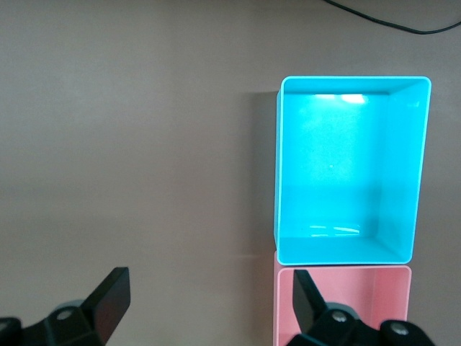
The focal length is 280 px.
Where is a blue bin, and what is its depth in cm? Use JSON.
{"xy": [351, 132], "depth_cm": 55.3}
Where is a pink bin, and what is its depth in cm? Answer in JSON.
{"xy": [375, 291], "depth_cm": 59.9}
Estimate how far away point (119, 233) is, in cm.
58.3
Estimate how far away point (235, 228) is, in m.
0.58
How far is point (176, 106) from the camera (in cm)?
54.2
